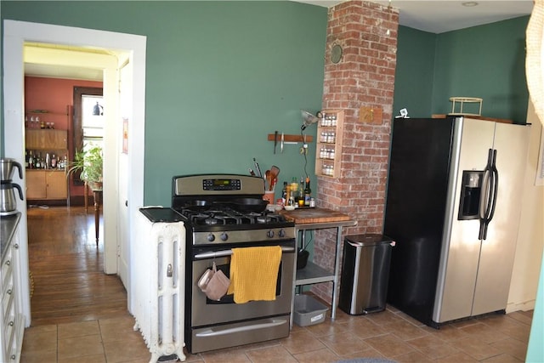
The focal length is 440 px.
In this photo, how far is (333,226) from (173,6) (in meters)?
2.14

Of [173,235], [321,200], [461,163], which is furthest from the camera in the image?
[321,200]

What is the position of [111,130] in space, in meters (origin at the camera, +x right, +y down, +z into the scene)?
(-1.63, -0.52, 4.43)

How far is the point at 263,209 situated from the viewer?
3516mm

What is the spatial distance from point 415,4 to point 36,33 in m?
2.98

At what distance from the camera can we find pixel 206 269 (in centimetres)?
285

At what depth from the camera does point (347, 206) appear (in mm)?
3883

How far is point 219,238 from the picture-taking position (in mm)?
2869

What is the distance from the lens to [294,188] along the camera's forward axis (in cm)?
395

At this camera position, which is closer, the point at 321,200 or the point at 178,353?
the point at 178,353

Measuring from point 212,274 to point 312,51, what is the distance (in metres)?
2.24

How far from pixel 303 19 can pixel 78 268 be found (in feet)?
11.2

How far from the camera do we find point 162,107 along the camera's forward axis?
341 centimetres

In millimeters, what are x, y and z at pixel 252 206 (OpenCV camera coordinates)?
(-160, 198, 3488)

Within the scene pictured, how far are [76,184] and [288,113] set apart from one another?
6.15 m

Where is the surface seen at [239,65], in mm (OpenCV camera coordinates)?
(-274, -975, 3643)

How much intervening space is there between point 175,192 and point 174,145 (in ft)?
1.38

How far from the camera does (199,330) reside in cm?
291

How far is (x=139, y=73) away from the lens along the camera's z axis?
3285mm

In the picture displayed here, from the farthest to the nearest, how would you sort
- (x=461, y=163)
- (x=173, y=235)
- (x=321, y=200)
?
(x=321, y=200)
(x=461, y=163)
(x=173, y=235)

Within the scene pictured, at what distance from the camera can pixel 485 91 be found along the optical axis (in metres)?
4.27

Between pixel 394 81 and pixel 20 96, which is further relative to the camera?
pixel 394 81
